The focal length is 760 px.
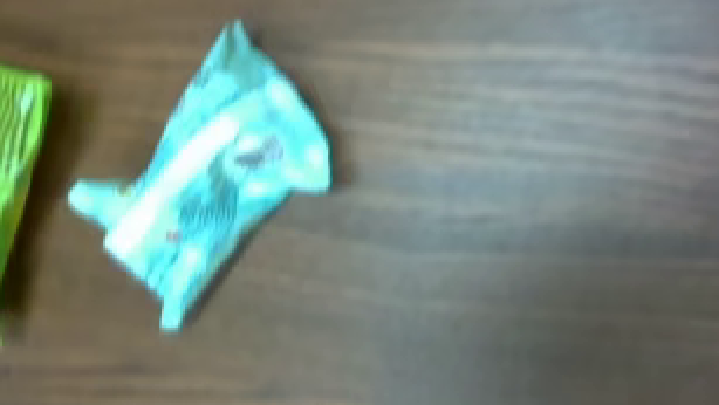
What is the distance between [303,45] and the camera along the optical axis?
1.165 ft

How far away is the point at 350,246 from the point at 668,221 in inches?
5.08

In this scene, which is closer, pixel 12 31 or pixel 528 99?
pixel 528 99

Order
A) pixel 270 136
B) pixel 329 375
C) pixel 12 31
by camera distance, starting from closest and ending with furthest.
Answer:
pixel 270 136
pixel 329 375
pixel 12 31

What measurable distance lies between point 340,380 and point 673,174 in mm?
164

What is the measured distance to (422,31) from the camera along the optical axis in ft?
1.123

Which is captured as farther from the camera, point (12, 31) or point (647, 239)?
point (12, 31)

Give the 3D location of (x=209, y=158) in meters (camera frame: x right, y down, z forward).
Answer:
(-0.064, -0.019, 0.318)

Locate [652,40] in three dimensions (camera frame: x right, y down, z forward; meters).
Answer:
(0.113, -0.064, 0.322)

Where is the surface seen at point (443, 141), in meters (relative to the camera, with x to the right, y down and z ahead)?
(0.035, -0.027, 0.341)

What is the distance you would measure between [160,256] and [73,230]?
0.083 m

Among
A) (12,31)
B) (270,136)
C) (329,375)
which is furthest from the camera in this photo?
(12,31)

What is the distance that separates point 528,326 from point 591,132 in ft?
0.277

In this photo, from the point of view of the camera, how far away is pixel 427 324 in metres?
0.345

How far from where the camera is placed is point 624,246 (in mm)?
326

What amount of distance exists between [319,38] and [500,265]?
129mm

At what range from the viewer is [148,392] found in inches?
14.89

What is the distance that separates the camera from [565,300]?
331 mm

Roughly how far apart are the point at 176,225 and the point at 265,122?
0.194ft

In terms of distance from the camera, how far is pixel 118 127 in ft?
1.243

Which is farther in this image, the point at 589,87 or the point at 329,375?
the point at 329,375

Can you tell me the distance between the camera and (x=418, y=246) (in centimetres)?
34.5

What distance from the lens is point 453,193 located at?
341 millimetres
